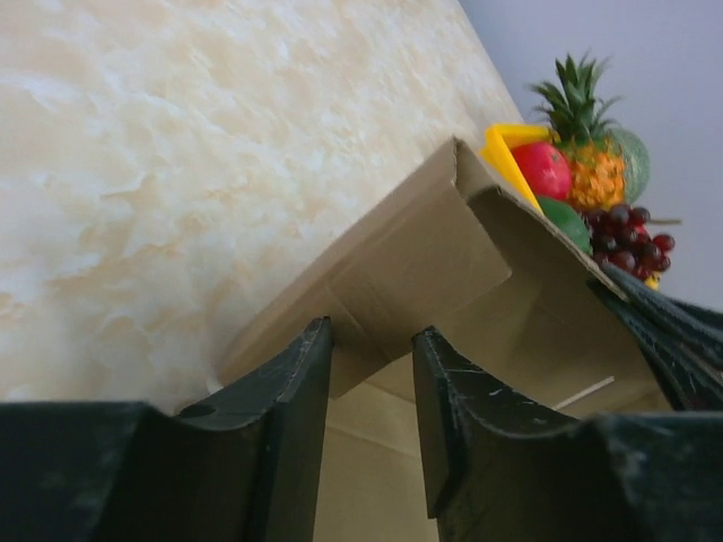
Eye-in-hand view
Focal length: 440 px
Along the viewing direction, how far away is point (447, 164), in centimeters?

13.1 cm

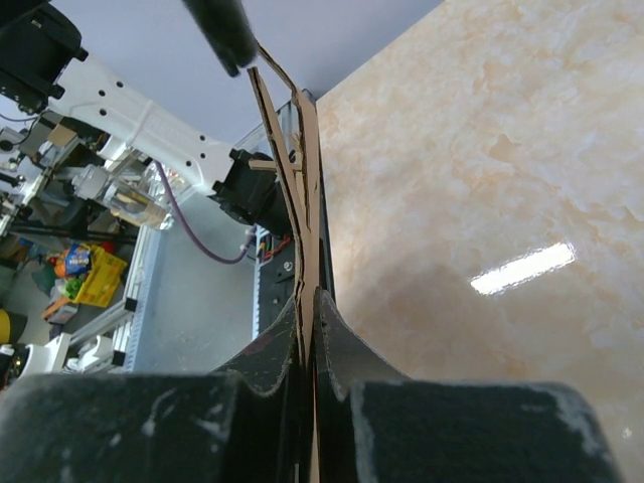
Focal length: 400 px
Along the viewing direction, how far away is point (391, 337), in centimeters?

41.9 cm

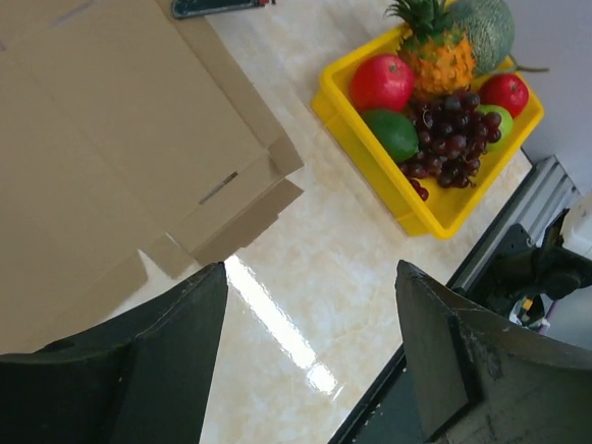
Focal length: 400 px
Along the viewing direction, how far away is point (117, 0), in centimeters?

36.5 cm

